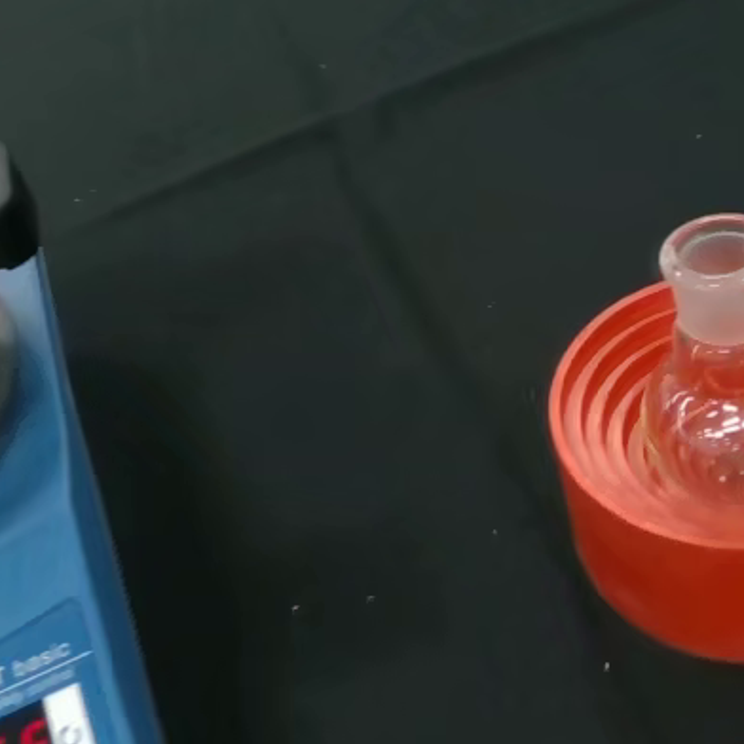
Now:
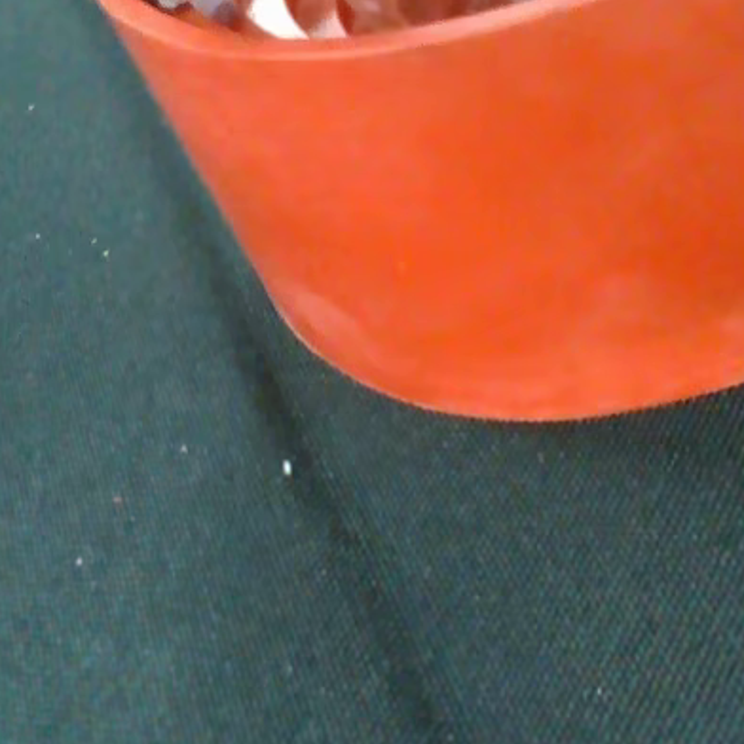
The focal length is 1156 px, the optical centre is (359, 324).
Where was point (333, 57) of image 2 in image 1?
[682, 545]
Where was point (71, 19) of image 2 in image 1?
[440, 363]
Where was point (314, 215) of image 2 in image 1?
[648, 577]
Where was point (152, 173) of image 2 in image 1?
[510, 483]
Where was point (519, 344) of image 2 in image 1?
[721, 634]
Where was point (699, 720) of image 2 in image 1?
out of view
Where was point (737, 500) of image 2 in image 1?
out of view
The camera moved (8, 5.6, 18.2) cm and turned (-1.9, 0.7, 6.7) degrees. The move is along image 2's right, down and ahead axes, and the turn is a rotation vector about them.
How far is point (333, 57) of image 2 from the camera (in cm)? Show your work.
Same point in image 1: (682, 545)
Lens distortion: small
Corrected for the turn = (682, 545) rotated by (1.9, -0.7, -6.7) degrees = (686, 467)
Shift in y = 467 - 57 = 410 px
Pixels from centre = 467 - 324 = 143 px
Depth = (focal length * move down - pixels from centre * move ahead) / shift = (1156 * 5.6 - 143 * 18.2) / 410 = (6473.6 - 2602.6) / 410 = 3871 / 410 = 9.4 cm
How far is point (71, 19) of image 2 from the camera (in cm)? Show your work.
Same point in image 1: (440, 363)
Lens distortion: small
Corrected for the turn = (440, 363) rotated by (1.9, -0.7, -6.7) degrees = (428, 316)
Shift in x = 428 - 71 = 357 px
Pixels from centre = 428 - 359 = 69 px
Depth = (focal length * move right - pixels from centre * move ahead) / shift = (1156 * 8 - 69 * 18.2) / 357 = (9248 - 1255.8) / 357 = 7992.2 / 357 = 22.4 cm
